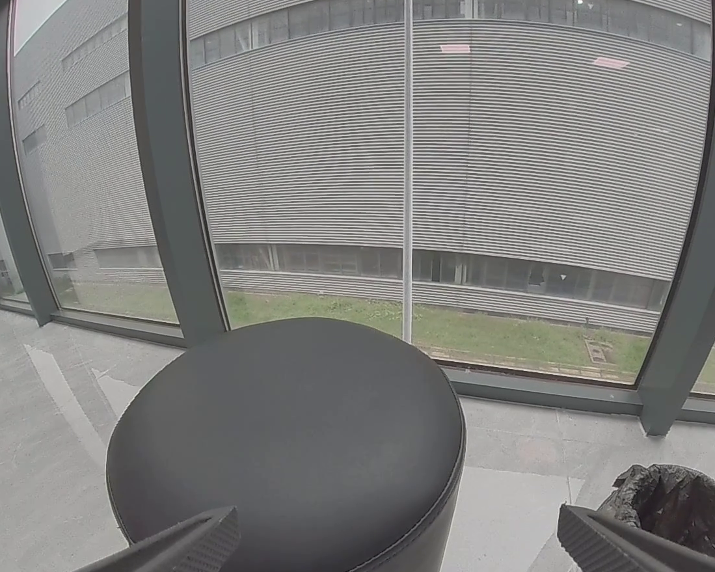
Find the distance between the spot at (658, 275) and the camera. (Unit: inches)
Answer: 26.2 inches
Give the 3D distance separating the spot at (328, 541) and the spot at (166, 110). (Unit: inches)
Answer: 42.5 inches
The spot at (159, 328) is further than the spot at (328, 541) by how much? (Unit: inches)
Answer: 42.9 inches
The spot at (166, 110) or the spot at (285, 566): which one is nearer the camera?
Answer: The spot at (285, 566)
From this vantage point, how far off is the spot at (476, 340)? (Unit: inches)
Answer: 35.8 inches
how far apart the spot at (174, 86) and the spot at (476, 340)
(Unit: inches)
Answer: 44.5 inches
